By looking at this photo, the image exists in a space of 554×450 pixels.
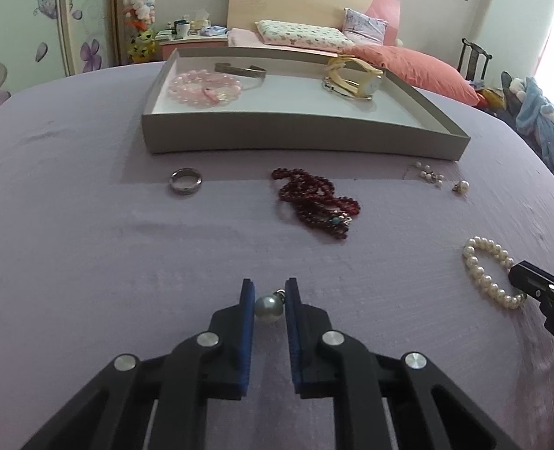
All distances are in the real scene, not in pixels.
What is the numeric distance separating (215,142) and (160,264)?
0.342 ft

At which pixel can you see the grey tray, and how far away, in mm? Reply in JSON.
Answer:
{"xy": [302, 136], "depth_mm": 206}

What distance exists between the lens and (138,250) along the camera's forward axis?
13.8 cm

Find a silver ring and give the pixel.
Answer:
(185, 181)

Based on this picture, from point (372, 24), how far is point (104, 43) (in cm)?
206.7

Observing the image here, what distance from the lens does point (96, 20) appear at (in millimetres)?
1060

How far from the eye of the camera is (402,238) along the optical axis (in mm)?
174

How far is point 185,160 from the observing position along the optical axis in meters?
0.19

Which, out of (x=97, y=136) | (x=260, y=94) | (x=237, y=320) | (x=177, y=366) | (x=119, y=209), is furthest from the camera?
(x=260, y=94)

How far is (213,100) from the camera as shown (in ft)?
0.81

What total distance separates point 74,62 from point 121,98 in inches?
51.34

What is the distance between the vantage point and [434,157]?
25.0 cm

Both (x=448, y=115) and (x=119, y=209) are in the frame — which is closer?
(x=119, y=209)

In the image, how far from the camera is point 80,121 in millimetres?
215

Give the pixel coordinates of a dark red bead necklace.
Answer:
[317, 203]

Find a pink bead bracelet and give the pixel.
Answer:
[205,88]

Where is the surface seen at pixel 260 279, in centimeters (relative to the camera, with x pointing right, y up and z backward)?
(-0.9, -2.9, -13.9)

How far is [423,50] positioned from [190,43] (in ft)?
7.42

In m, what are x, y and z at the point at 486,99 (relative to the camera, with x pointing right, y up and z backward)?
(1.790, 1.046, -1.596)

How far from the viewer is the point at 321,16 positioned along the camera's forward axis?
168.8 centimetres

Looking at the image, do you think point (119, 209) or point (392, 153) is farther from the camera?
point (392, 153)

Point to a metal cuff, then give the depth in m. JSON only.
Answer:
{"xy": [240, 70], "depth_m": 0.275}

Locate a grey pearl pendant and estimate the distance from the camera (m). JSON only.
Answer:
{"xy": [269, 309], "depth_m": 0.120}
